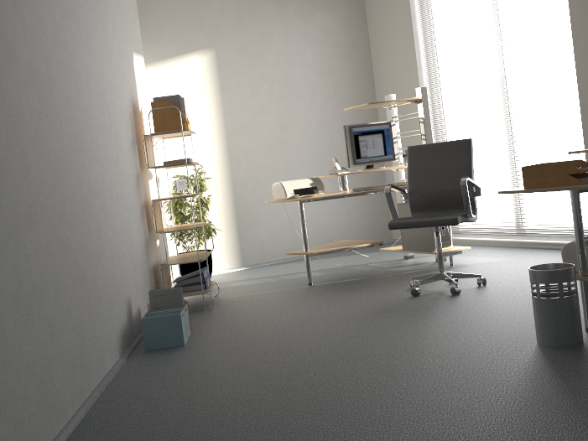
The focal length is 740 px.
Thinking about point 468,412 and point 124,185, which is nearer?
point 468,412

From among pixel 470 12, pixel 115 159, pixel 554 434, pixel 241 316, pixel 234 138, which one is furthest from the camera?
pixel 234 138

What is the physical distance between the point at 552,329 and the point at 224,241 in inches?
181

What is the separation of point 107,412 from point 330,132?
5.48 meters

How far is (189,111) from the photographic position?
24.7ft

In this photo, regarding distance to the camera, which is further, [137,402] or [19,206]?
[137,402]

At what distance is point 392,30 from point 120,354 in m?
5.28

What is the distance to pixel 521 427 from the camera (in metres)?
2.64

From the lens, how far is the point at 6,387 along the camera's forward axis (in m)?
2.53

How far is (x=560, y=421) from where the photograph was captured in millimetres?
2655

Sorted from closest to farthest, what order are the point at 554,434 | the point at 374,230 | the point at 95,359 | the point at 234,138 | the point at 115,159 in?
the point at 554,434, the point at 95,359, the point at 115,159, the point at 234,138, the point at 374,230

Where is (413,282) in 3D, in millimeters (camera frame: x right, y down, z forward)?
(880, 458, 5545)

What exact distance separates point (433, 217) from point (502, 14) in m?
2.92

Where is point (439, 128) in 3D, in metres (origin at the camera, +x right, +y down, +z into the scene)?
(1.54, -0.98, 7.98)

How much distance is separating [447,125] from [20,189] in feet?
19.0

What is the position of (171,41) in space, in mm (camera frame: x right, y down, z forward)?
(-1243, -1818, 7443)

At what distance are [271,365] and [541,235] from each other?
12.8 ft

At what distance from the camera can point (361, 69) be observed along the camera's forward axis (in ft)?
28.0

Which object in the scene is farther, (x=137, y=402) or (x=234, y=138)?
(x=234, y=138)

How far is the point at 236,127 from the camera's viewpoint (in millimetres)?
7795

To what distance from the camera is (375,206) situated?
340 inches

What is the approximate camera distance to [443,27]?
24.8 ft

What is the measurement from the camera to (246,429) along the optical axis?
9.57ft
